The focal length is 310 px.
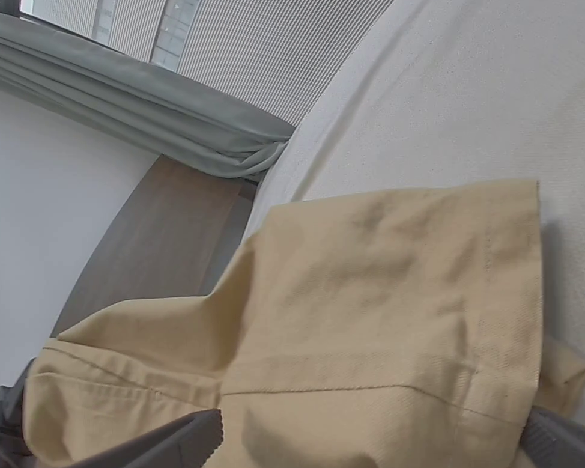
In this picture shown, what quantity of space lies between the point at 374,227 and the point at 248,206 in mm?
1267

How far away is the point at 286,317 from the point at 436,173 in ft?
0.505

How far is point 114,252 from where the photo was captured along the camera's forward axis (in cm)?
105.0

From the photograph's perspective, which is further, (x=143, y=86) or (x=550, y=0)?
(x=143, y=86)

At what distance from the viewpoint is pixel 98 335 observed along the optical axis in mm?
232

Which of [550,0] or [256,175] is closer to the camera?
[550,0]

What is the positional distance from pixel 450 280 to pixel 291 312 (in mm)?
70

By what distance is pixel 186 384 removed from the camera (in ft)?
0.630

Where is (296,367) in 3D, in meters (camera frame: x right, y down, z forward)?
(0.000, 0.051, 0.114)

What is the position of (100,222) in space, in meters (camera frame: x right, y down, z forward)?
(-0.733, -0.050, 1.128)

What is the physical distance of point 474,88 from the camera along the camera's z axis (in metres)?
0.204

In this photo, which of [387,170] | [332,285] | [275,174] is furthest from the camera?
[275,174]

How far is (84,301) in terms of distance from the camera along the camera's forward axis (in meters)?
0.918

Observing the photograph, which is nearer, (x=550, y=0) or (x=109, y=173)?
(x=550, y=0)

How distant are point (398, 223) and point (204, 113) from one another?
1256 mm

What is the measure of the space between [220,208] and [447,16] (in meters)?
1.118

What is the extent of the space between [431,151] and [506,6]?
16.4cm

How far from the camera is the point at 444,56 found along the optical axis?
27.8 centimetres

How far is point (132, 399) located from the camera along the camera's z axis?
0.189 m

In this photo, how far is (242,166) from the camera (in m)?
1.320

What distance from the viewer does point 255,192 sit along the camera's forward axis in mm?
1384

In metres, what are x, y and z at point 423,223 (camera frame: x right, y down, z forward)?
(0.052, -0.005, 0.117)

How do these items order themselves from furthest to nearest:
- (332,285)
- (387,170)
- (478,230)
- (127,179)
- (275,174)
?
(127,179) → (275,174) → (387,170) → (332,285) → (478,230)
